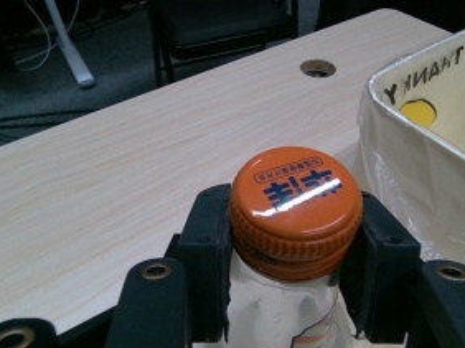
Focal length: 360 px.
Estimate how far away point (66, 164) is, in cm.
37.6
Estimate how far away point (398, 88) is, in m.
0.243
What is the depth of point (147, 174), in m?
0.366
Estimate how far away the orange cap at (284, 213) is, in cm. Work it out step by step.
Actual size ≈ 3.0 cm
Opposite edges: (231, 213), (361, 213)
Size in pixels = 361 − 231 = 130 px
Depth = focal length × actual size ÷ size in pixels = 360 × 3.0 ÷ 130 = 8.3 cm
